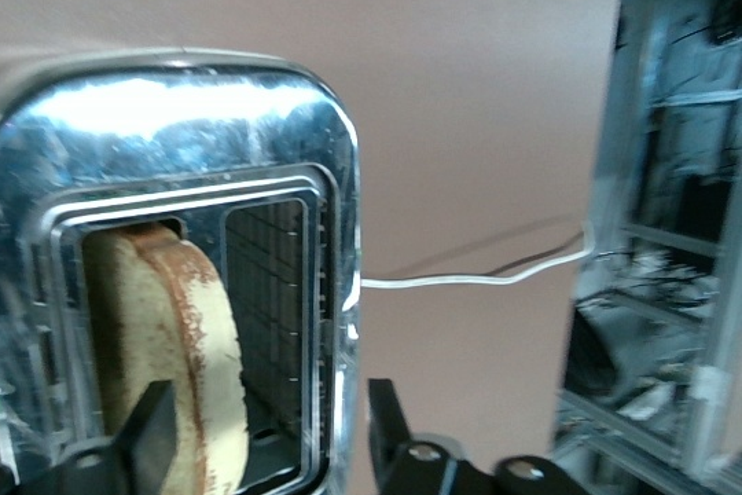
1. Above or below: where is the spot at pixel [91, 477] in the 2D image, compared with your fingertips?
below
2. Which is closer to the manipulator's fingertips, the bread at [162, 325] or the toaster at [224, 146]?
the bread
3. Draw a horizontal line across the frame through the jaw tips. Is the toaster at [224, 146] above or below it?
above
